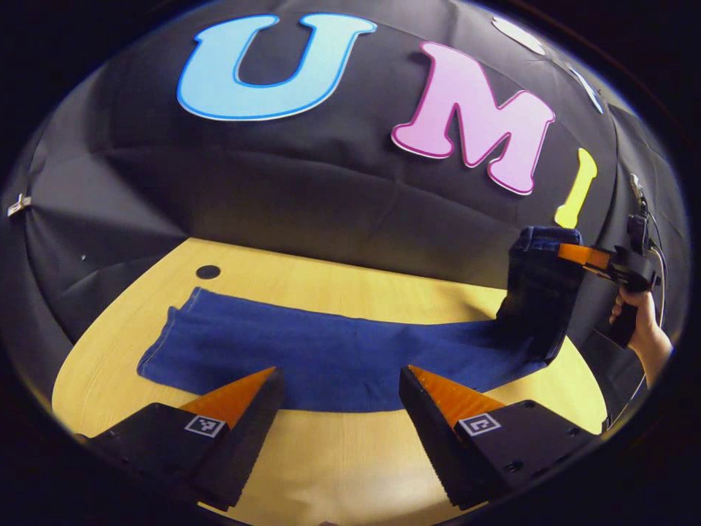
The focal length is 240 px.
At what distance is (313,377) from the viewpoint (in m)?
0.272

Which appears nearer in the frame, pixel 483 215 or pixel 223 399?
pixel 223 399

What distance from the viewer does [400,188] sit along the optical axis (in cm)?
39.7

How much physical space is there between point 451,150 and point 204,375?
21.40 inches

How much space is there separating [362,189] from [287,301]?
0.867ft

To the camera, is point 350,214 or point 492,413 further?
point 350,214

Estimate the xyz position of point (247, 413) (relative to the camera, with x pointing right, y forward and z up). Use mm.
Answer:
(-49, 82, -82)

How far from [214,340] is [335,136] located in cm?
40.2

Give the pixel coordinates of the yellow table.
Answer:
(328, 467)

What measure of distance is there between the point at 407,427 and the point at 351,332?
19.5cm

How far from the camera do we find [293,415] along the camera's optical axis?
216 mm

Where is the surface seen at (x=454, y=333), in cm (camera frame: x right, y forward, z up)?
(20.7, 41.1, -15.7)

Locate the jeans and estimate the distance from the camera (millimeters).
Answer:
(342,354), 321 millimeters

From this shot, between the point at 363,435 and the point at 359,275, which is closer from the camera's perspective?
the point at 363,435

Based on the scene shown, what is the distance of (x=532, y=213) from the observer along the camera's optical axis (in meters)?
0.409

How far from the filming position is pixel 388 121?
312mm

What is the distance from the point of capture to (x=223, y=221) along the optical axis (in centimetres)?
45.2

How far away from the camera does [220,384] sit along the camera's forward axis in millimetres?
219

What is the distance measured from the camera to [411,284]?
539mm
